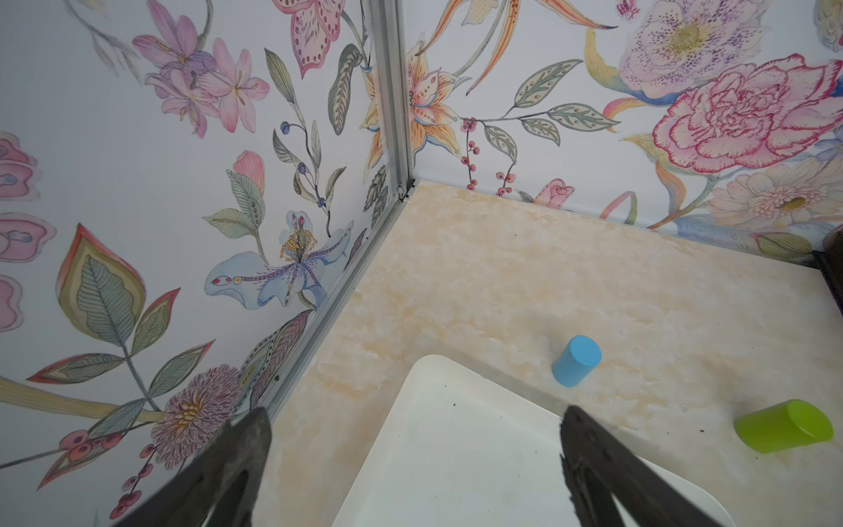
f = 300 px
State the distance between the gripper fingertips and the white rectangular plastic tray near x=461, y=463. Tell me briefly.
Roughly 23.1 cm.

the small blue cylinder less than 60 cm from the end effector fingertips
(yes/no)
Yes.

